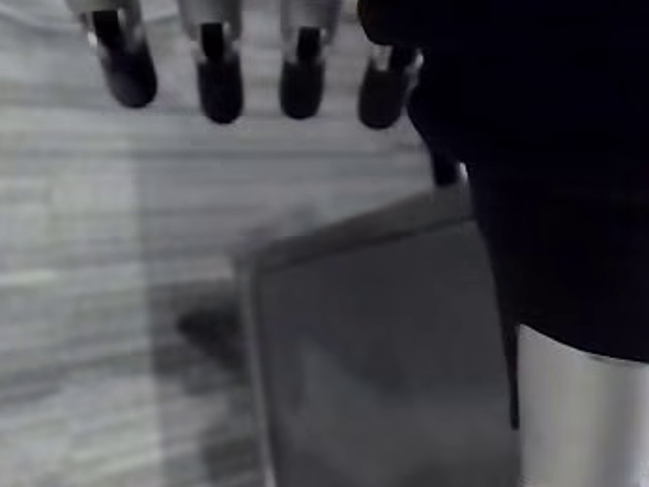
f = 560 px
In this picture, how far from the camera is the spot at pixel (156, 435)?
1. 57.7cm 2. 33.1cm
1
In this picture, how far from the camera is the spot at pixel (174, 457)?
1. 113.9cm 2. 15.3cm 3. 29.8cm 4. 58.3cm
4
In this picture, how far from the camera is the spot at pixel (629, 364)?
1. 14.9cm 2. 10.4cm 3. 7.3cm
3
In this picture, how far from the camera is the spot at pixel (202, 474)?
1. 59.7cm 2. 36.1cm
1
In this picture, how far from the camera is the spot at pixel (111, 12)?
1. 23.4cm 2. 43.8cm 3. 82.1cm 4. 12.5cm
4
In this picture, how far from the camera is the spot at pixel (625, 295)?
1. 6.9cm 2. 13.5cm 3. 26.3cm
1
